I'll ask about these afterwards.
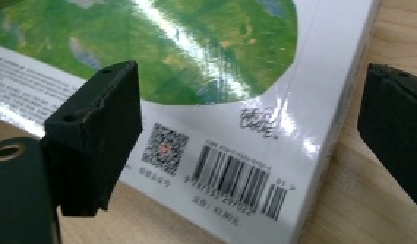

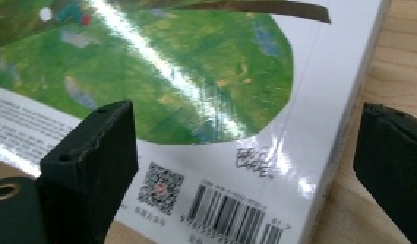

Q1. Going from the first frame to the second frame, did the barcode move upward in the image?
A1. no

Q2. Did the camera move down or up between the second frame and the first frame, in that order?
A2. down

